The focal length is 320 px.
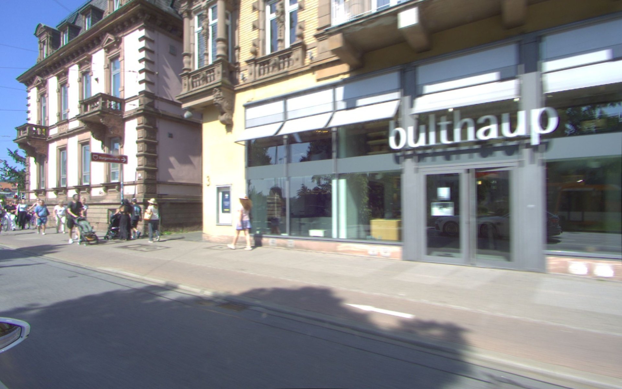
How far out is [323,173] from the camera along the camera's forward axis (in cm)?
927

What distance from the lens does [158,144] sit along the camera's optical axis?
15.4 metres

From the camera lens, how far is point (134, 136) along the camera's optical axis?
1541cm

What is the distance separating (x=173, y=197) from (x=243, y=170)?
662 centimetres

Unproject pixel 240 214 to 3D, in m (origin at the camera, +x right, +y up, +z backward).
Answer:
(-2.16, -0.40, -9.72)

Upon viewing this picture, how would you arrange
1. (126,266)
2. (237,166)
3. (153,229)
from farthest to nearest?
(153,229)
(237,166)
(126,266)

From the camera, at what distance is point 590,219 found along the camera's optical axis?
9612 millimetres

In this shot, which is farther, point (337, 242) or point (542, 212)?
point (337, 242)

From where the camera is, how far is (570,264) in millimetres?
6193

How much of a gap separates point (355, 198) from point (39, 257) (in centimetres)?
936

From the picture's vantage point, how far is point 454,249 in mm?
9944

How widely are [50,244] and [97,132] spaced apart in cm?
715

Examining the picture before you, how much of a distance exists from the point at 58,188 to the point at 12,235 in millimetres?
6540

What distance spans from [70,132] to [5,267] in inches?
568

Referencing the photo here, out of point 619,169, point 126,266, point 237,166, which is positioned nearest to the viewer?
point 126,266

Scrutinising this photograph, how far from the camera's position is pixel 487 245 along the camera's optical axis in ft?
35.0

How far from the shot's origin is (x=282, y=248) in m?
9.93

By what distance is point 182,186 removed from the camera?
1649cm

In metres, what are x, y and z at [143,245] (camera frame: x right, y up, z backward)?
(-5.83, -1.52, -11.01)

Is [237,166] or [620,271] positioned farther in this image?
[237,166]

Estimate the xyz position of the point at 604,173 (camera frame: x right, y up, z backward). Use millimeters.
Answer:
(8723, 758, -9466)

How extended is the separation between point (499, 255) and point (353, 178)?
180 inches

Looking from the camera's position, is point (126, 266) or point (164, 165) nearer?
point (126, 266)
